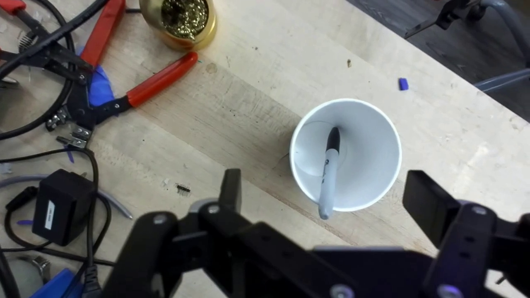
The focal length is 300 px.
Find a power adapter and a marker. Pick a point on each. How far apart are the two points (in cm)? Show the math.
Power adapter: at (67, 191), depth ≈ 28.9 cm
Marker: at (326, 201), depth ≈ 22.4 cm
Gap in the image plane ≈ 23.3 cm
Depth gap = 28.9 - 22.4 = 6.5 cm
Distance = √(gap in the image plane² + depth gap²) = √(23.3² + 6.5²) = 24.2 cm
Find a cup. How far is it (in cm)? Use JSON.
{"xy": [370, 144], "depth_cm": 27.9}
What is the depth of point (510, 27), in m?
1.170
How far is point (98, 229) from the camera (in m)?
0.339
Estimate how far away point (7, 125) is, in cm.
32.9
